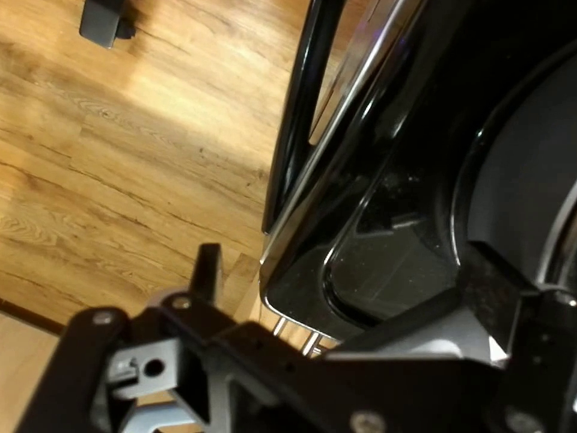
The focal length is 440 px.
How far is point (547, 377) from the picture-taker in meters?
0.085

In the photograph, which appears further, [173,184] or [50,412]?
[173,184]

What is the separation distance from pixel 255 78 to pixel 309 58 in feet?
2.730

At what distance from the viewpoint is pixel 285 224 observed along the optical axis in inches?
11.09

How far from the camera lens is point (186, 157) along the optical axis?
1.138m

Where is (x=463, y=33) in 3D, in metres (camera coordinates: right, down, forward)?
(0.083, -0.088, 0.218)

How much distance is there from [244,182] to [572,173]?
1020 mm

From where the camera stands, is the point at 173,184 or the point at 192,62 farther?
the point at 173,184

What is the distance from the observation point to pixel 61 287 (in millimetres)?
1261

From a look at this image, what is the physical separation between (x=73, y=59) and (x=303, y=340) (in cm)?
96.4

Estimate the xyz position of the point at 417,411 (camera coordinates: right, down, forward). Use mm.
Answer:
(24, 36, 84)

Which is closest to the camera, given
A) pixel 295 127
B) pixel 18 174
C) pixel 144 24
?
pixel 295 127

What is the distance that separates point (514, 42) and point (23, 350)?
1281 mm

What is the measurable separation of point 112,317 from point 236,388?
3.5 centimetres

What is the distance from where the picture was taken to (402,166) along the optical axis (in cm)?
23.5

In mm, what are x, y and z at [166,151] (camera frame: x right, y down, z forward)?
(-318, -169, 1133)

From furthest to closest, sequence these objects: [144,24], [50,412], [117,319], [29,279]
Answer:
[29,279] > [144,24] > [117,319] > [50,412]

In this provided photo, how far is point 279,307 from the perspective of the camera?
0.253 meters

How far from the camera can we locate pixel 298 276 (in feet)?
0.809

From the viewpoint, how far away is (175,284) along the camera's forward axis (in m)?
1.258

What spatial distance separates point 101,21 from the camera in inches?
37.25

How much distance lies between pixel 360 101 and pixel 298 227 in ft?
0.255

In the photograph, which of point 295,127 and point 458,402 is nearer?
point 458,402
